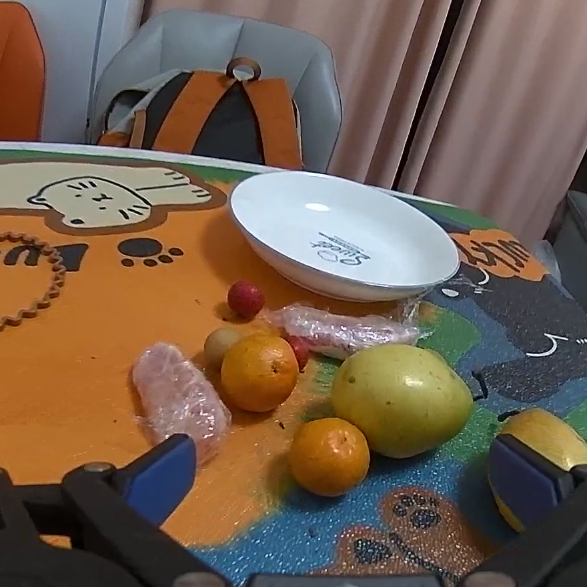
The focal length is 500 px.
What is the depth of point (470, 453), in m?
0.299
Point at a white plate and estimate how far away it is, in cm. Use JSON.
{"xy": [343, 239], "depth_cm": 47.3}
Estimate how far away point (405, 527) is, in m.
0.241
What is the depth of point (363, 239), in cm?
48.2
